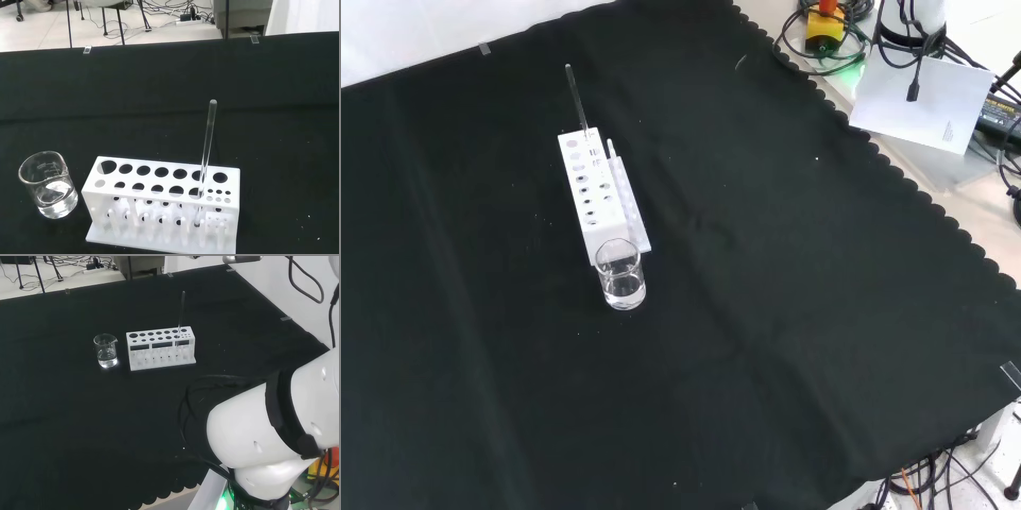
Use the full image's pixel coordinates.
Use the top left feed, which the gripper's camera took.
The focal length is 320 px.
From where the picture was taken, the surface at column 201, row 178 is about 43 cm away.
The depth at the surface at column 283, row 84 is 78 cm.
The surface at column 108, row 38 and the surface at column 186, row 79 sit about 197 cm from each other.
The direct distance between the surface at column 201, row 178 and the surface at column 318, row 155 works out to 29 cm.
In this image, the depth of the surface at column 108, row 38 is roughly 263 cm.
The image puts the surface at column 318, row 155 at a depth of 61 cm.
Relative to the camera, the surface at column 75, row 194 sits at a depth of 56 cm.
The estimated depth of the surface at column 186, row 79 from the camera is 83 cm.
